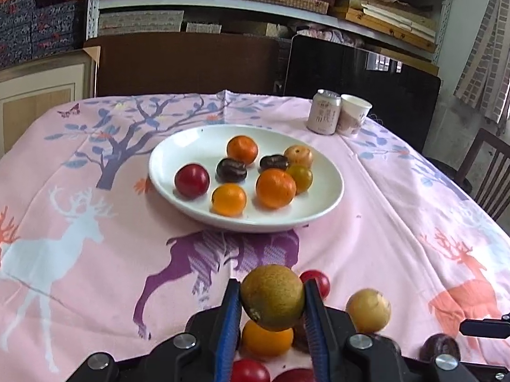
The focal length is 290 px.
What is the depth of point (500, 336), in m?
0.185
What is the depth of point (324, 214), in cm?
30.4
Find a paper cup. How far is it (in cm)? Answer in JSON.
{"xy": [353, 112], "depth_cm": 57.4}
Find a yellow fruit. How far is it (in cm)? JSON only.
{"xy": [273, 298], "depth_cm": 10.7}
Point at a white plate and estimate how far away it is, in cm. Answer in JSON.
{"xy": [201, 146], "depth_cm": 41.9}
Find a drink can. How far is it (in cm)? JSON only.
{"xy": [325, 104], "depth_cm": 55.8}
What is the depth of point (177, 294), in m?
0.234
